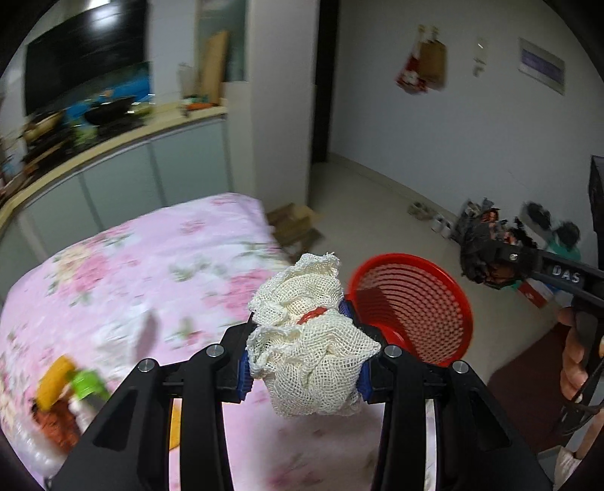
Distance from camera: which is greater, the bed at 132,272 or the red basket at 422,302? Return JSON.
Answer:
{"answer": "red basket"}
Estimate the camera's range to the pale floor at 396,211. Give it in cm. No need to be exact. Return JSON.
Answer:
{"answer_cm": 170}
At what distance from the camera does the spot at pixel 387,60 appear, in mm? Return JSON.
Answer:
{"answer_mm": 1336}
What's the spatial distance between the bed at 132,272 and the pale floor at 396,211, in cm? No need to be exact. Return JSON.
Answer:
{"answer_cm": 177}
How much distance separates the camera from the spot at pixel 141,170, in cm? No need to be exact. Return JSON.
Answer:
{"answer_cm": 82}
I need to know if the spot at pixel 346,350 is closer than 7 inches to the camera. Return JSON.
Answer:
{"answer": true}
